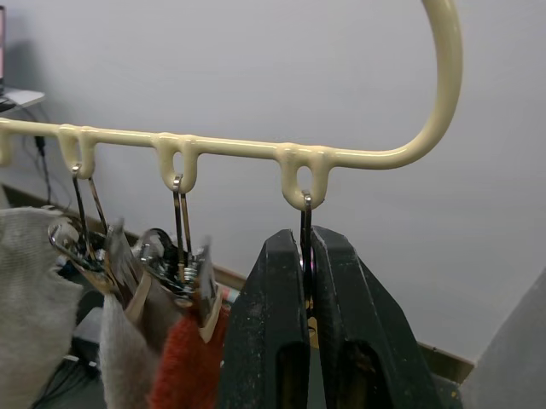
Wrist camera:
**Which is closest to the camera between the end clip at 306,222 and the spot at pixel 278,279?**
The spot at pixel 278,279 is in front.

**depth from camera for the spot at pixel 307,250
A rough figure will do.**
9 centimetres or so.

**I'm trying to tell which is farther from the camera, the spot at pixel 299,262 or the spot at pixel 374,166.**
The spot at pixel 374,166 is more distant.

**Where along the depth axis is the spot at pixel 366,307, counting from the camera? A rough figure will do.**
Depth: 7 centimetres.

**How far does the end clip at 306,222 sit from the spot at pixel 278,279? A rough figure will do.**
That's roughly 3 centimetres.

